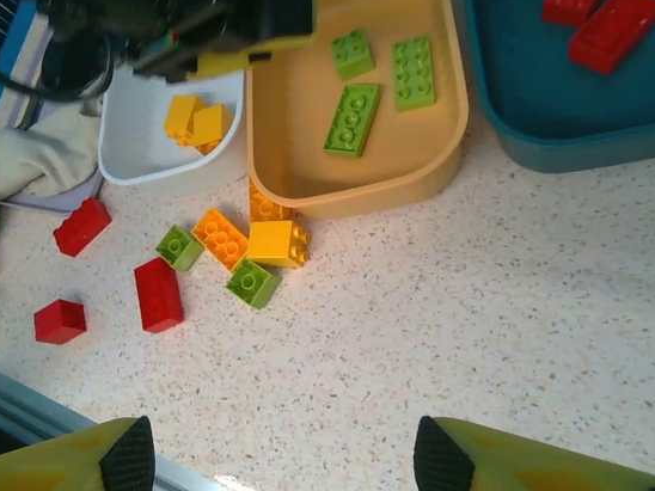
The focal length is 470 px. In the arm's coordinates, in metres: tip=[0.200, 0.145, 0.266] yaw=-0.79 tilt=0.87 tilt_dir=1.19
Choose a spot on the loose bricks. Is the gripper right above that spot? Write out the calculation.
Loose bricks: at (221, 237)
Going straight down, the gripper lands at: (446, 424)
Gap right in the picture ≈ -0.173 m
Gap up in the picture ≈ 0.160 m
Picture right, in the arm's axes = (cos(yaw), sin(yaw)) = (cos(-0.79), sin(-0.79)) = (0.704, -0.710)
Picture up, in the arm's axes = (-sin(yaw), cos(yaw)) = (0.710, 0.704)
Move = gap right × picture right + gap up × picture up = -0.173 × (0.704, -0.710) + 0.160 × (0.710, 0.704) = (-0.008, 0.235) m
New position = tip + move = (0.200, 0.145) + (-0.008, 0.235) = (0.192, 0.380) m
Distance to move = √((-0.008)² + 0.235²) = 0.235 m
Lined up (within 0.02 m)? 0.235 ≥ 0.02, so no
